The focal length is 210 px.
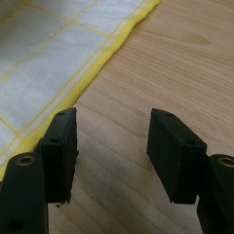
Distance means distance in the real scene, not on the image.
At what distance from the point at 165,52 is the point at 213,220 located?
119 millimetres

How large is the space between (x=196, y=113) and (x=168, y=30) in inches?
2.92

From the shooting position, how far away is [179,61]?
0.153 m

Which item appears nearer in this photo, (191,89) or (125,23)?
(191,89)

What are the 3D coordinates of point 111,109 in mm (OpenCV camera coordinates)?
(-4, -4, 128)

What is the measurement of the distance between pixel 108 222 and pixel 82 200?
0.016 m

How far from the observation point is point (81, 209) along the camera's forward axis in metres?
0.099

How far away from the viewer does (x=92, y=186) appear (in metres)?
0.105

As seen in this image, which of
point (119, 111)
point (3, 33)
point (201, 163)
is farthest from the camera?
point (3, 33)

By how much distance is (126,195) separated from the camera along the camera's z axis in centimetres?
10.5

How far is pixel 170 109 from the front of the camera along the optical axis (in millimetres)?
132

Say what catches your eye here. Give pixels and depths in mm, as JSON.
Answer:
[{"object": "yellow hem", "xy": [91, 77], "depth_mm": 138}]

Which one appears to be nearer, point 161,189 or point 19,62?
point 161,189

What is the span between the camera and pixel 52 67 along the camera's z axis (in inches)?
5.38

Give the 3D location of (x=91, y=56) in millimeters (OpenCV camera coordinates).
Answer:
(-18, -41, 145)

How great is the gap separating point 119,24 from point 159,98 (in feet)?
0.227

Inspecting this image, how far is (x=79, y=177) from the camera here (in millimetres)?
107

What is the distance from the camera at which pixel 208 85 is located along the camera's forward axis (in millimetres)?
144
